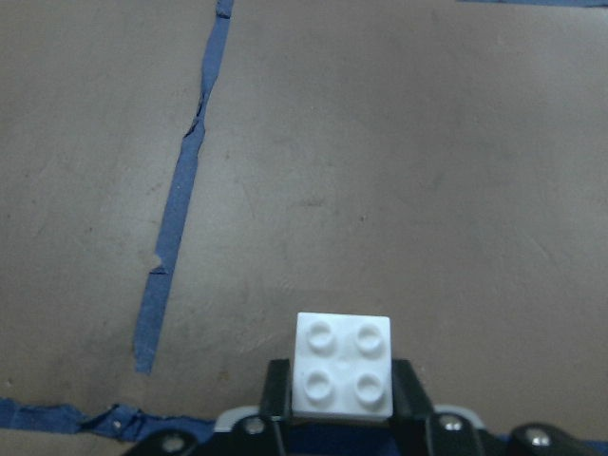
camera range to the spot at <38, 336> - 171 mm.
farther target (the spot at <142, 35>, the spot at <3, 397>) - The spot at <142, 35>.
Euclidean the spot at <142, 35>–the spot at <38, 336> - 169 mm.
the spot at <338, 370> z-depth - 141 mm.
camera depth of the spot at <47, 107> - 224 mm.
range to the spot at <446, 135> - 215 mm.
the spot at <421, 69> distance to camera - 235 mm.
